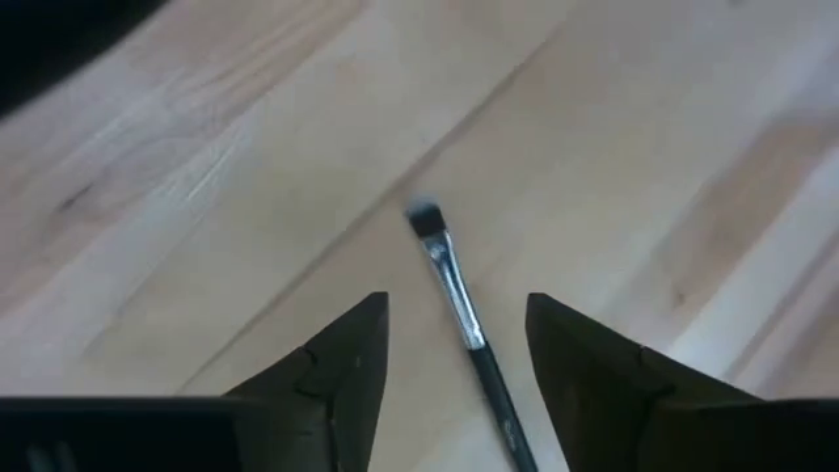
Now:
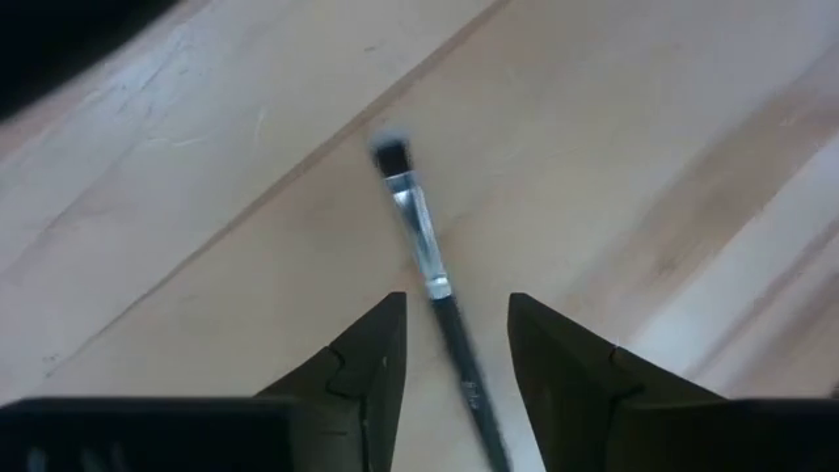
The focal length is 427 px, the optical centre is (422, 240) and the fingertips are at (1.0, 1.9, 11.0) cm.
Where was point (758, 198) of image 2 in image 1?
[759, 224]
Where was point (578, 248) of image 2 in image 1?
[597, 288]
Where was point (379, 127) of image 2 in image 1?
[414, 191]
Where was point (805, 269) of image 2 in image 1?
[808, 285]
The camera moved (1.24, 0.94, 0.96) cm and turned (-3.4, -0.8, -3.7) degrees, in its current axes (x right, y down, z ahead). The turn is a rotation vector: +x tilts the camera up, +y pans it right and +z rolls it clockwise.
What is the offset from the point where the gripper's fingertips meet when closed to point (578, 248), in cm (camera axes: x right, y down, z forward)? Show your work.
In image 1: (597, 288)
Lens distortion: small
Corrected for the turn = (597, 288) rotated by (3.4, 0.8, 3.7) degrees = (600, 274)
Parallax in y = 274 - 248 = 26 px
Pixels from centre = 274 - 240 = 34 px
Depth = (focal length * move down - pixels from centre * move ahead) / parallax = (427 * 0.94 - 34 * 0.96) / 26 = (401.38 - 32.64) / 26 = 368.74 / 26 = 14.2 cm
Right of the camera = (x - centre x) * depth / focal length = (578 - 422) * 14.2 / 427 = 5.2 cm
Down from the camera = (y - centre y) * depth / focal length = (248 - 240) * 14.2 / 427 = 0.3 cm
From the fingertips = (right, down, depth) - fingertips = (5.2, 0.3, 14.2) - (1.0, 1.9, 11.0) = (4.2, -1.6, 3.2) cm
Would closing now pinch that exact spot? no
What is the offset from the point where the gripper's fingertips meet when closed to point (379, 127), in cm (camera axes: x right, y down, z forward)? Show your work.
In image 1: (414, 191)
Lens distortion: small
Corrected for the turn = (414, 191) rotated by (3.4, 0.8, 3.7) degrees = (424, 165)
Parallax in x = 424 - 379 = 45 px
Pixels from centre = 424 - 422 = 2 px
Depth = (focal length * move right - pixels from centre * move ahead) / parallax = (427 * 1.24 - 2 * 0.96) / 45 = (529.48 - 1.92) / 45 = 527.56 / 45 = 11.7 cm
Right of the camera = (x - centre x) * depth / focal length = (379 - 422) * 11.7 / 427 = -1.2 cm
Down from the camera = (y - centre y) * depth / focal length = (127 - 240) * 11.7 / 427 = -3.1 cm
From the fingertips = (right, down, depth) - fingertips = (-1.2, -3.1, 11.7) - (1.0, 1.9, 11.0) = (-2.2, -5.0, 0.7) cm
Would closing now pinch that exact spot? no
